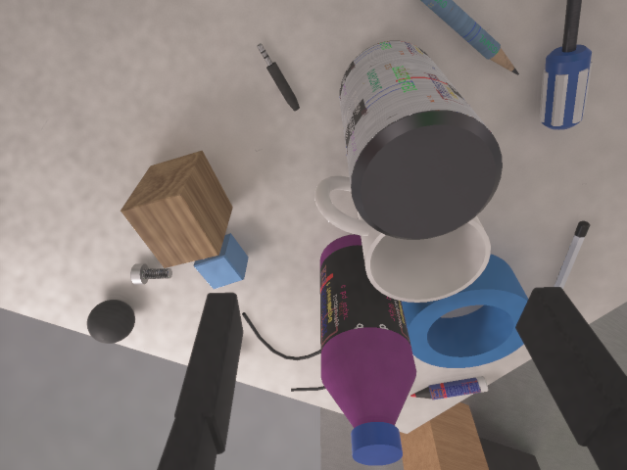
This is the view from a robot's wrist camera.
Of the mug at pixel (411,258) and the bottle at pixel (363,352), the more distant from the viewpoint is the mug.
Seen from the camera, the can at pixel (413,145) lies at a depth of 6.2 in.
The scene depth at the pen at pixel (470,31) is 9.2 in.
The z-distance from the camera to the cube at pixel (224,264) is 12.8 in.
From the lens, pixel (458,243) is about 11.2 in away.
The picture puts the screwdriver at pixel (566,76) at a depth of 9.3 in.
